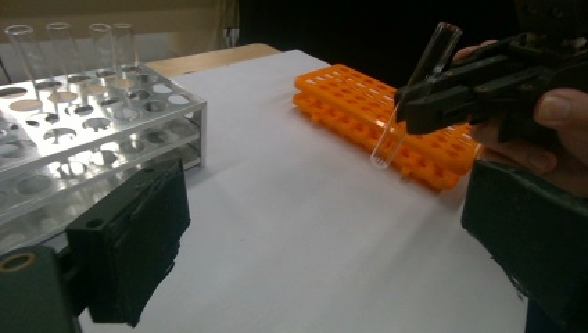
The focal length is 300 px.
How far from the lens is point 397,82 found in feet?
3.810

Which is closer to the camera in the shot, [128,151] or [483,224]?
[483,224]

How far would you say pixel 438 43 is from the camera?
0.601ft

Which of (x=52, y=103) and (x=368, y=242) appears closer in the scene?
(x=52, y=103)

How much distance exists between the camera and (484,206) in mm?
87

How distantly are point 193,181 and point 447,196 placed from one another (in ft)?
0.933

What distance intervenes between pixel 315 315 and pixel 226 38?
1925mm

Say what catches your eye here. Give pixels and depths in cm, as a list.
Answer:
- test tube (416, 93): 19.6 cm
- orange tube rack (361, 104): 38.5 cm

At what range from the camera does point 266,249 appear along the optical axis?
0.249 meters

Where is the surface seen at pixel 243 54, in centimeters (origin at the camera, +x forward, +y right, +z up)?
(63.1, -10.5, 23.4)

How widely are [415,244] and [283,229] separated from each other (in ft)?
0.416

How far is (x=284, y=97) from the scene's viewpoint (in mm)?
467

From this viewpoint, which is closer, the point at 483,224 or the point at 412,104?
the point at 483,224

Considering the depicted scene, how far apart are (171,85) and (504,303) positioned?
1.146ft

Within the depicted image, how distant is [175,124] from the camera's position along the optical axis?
26.8cm

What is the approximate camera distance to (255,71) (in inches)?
20.65

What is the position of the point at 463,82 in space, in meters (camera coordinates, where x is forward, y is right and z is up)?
(0.212, 0.121, 0.060)

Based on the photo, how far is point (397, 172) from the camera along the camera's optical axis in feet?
1.212
